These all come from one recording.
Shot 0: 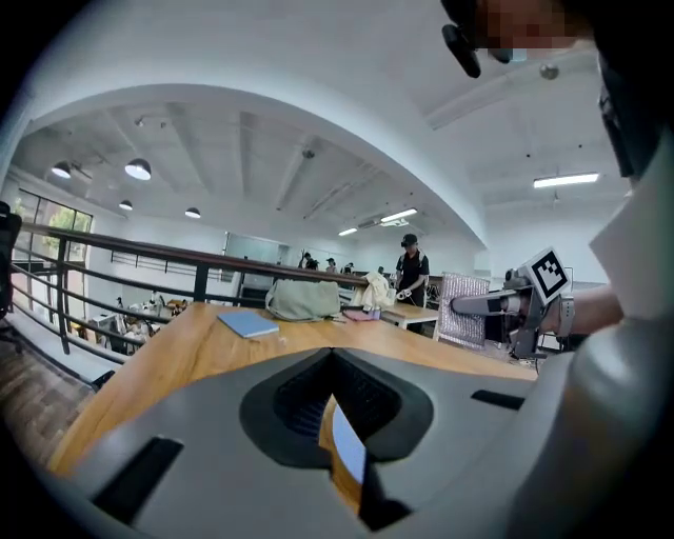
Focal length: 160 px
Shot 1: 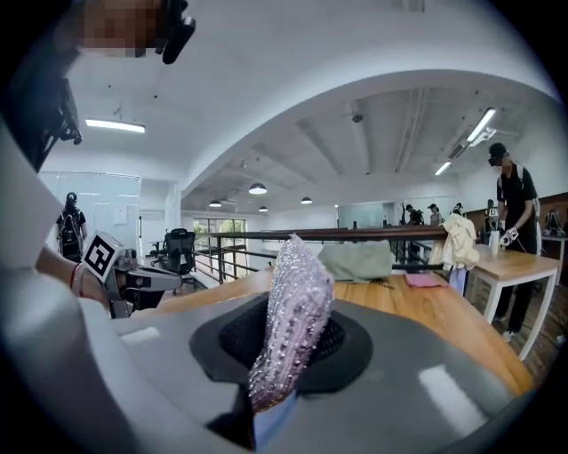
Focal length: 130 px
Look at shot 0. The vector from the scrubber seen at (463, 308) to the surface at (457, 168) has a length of 332cm.
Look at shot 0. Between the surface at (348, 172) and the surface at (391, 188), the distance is 113cm.
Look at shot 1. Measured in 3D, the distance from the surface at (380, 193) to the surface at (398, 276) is 535cm.
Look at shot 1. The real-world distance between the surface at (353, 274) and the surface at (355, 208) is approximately 564cm.
